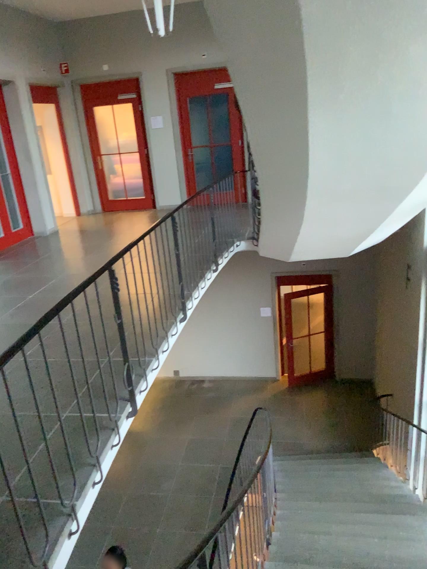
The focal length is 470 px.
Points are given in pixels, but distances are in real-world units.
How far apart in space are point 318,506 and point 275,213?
9.90 ft

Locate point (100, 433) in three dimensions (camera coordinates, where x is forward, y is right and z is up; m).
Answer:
(2.75, -0.65, -0.90)

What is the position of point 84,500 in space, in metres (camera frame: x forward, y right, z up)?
(2.28, -0.62, -1.07)

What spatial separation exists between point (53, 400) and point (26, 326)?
259 centimetres

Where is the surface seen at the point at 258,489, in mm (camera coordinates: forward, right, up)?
(3076, 296, -1373)

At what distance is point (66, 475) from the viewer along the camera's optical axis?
7.79 feet

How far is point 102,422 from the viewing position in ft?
9.28

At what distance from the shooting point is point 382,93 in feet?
7.17

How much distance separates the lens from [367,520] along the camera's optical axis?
4.55 metres

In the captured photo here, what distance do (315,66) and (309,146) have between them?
0.76 m

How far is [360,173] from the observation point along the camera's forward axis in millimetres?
3098

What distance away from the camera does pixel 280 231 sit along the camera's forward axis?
4.78 metres

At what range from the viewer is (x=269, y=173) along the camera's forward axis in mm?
3385

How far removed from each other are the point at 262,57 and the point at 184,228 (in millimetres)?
2411

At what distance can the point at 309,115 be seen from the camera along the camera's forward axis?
239cm

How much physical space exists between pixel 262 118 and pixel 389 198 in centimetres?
153

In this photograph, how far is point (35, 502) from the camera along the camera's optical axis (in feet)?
7.22
